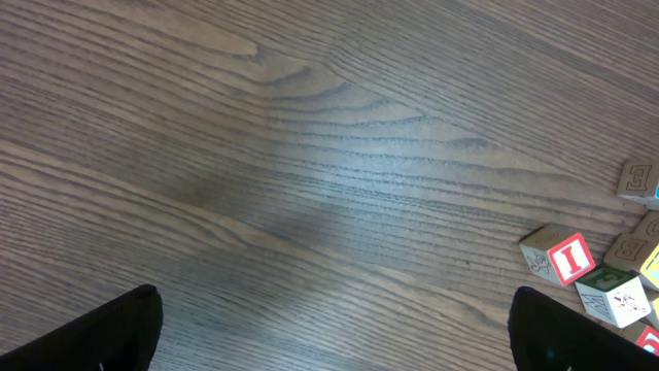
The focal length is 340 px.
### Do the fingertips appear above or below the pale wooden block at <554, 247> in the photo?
Below.

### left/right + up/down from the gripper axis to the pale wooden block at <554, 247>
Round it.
16 centimetres right; 7 centimetres down.

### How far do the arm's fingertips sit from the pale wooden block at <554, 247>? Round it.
Approx. 21 centimetres.

